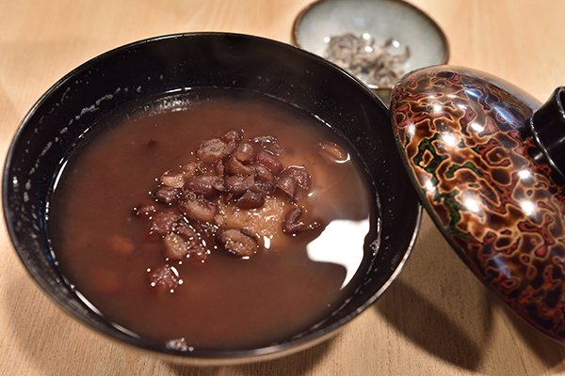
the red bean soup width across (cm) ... 10.3
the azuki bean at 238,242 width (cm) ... 0.7
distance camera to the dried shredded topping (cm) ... 35.3
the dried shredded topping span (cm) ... 3.5
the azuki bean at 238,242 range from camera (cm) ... 24.4
